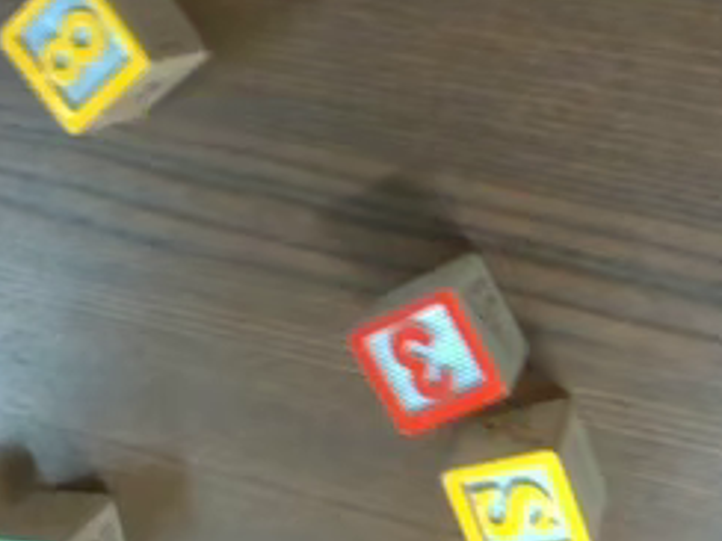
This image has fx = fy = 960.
> what depth is the surface at (534, 359) at
25 cm
> Tell me how far it is between the surface at (596, 51) and the surface at (540, 264).
5 cm
> depth from camera for the surface at (501, 344)
23 cm
> i need the depth for the surface at (702, 539)
25 cm
> Need depth of the surface at (540, 264) from the camera.
24 cm
> Taking depth into account, what's the distance between the surface at (519, 161) and the surface at (534, 359)?
5 cm
> How far does the surface at (350, 16) lie from the point of view of this shot?
24 cm
> Is the surface at (596, 51) out past 53 cm from the camera?
no
